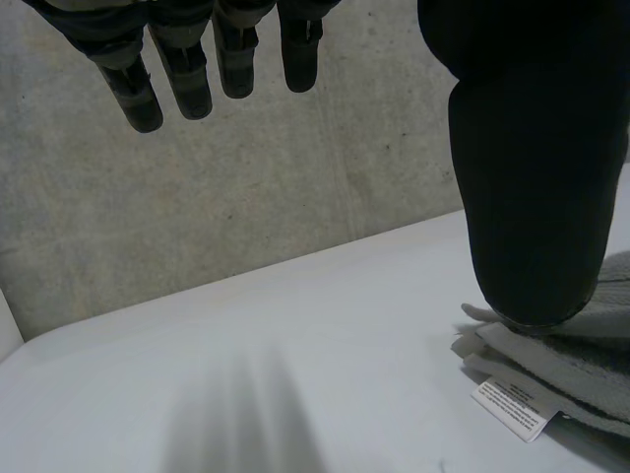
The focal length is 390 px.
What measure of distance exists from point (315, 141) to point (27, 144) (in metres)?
0.443

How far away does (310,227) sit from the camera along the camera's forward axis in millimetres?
699

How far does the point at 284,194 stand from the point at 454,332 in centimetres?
42.6

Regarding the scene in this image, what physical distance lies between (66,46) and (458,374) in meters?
0.667

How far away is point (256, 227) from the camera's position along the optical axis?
2.211ft

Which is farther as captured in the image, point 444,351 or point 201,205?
point 201,205

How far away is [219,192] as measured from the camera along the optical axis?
64.9 centimetres

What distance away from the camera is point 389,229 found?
0.740m

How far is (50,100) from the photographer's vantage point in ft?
1.861

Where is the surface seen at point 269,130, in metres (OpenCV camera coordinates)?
(-0.079, -0.185, 0.654)

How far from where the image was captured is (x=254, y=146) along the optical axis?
25.67 inches

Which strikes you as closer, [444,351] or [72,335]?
[444,351]

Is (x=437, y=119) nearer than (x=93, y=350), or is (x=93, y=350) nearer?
(x=93, y=350)

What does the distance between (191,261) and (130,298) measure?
0.378 feet

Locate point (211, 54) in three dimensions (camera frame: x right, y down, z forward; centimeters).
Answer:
(-16.7, -29.4, 61.1)

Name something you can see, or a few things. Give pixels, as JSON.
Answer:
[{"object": "white label", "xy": [517, 407]}]

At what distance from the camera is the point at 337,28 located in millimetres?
656

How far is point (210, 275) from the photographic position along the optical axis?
2.185 feet
